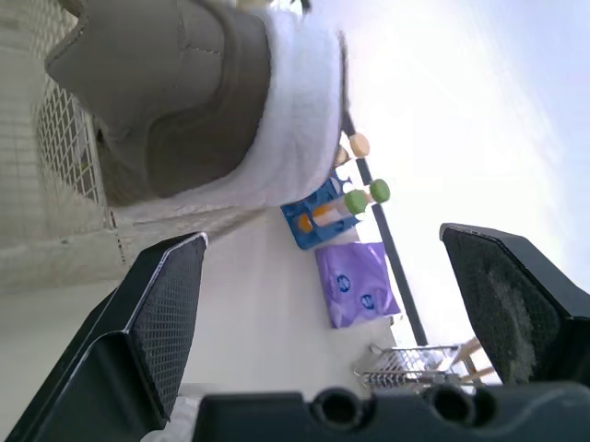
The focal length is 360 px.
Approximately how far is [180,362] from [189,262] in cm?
2.4

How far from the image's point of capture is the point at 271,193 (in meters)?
0.155

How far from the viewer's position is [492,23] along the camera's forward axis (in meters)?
0.638

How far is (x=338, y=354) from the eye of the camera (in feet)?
1.571

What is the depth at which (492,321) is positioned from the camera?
0.079 meters

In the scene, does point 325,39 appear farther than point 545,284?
Yes

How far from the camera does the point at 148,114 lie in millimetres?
129

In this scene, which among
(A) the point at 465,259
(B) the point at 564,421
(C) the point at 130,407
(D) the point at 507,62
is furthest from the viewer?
(D) the point at 507,62

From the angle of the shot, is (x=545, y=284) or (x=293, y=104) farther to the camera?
(x=293, y=104)

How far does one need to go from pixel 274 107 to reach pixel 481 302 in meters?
0.091

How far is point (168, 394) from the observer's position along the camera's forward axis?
2.84 inches

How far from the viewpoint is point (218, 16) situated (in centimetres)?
11.5

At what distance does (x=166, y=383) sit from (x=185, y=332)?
0.58 inches

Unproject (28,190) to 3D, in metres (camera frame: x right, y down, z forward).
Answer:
(-0.222, -0.026, 0.294)

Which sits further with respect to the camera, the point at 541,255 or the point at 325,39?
the point at 325,39

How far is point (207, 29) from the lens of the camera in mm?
114

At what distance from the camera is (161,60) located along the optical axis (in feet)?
0.374

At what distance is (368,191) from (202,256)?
0.398 metres

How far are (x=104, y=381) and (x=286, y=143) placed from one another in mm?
99

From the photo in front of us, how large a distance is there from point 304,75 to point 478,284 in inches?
3.51

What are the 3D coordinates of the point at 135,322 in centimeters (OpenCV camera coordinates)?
(-2.8, 1.7, 6.1)

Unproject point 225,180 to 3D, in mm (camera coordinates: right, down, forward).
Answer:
(-30, -17, 151)

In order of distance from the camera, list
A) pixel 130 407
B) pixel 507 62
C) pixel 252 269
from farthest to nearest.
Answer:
1. pixel 507 62
2. pixel 252 269
3. pixel 130 407
